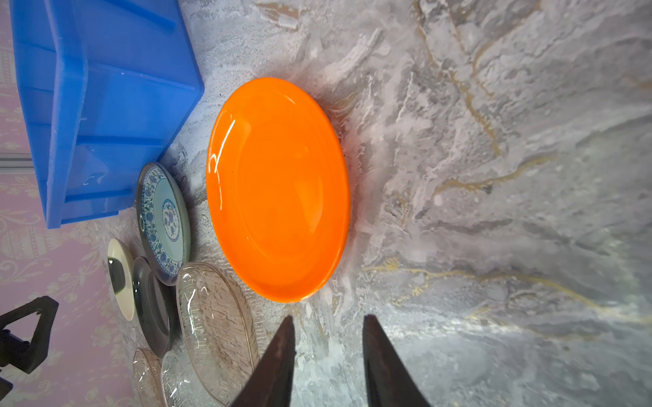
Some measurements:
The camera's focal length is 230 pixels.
- Swinging the camera left or right: which one points it more away from the plastic bin @ (112, 86)?
= right
- If the image were cropped to keep only x >= width / 2, would the part of the plastic bin @ (112, 86) be cut out?
= yes
